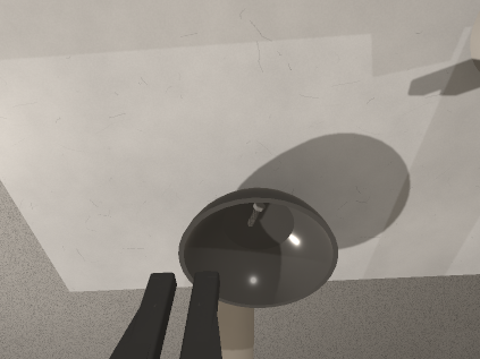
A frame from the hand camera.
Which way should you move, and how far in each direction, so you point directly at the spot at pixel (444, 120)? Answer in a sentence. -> Relative to where the gripper currently aims, the spot at pixel (444, 120) lies 13.0cm to the right and 2.9cm up.
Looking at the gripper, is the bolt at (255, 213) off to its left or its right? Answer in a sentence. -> To line up with the bolt at (255, 213), the gripper must shift right.
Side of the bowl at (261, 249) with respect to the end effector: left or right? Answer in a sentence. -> Relative to the end effector, the bowl at (261, 249) falls on the right.
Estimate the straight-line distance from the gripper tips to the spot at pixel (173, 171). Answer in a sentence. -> The distance from the fingertips to the spot at pixel (173, 171) is 8.2cm.
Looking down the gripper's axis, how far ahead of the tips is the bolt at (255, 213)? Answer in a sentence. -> Depth-wise, along the approach, the bolt at (255, 213) lies in front of the fingers by 6.8cm.
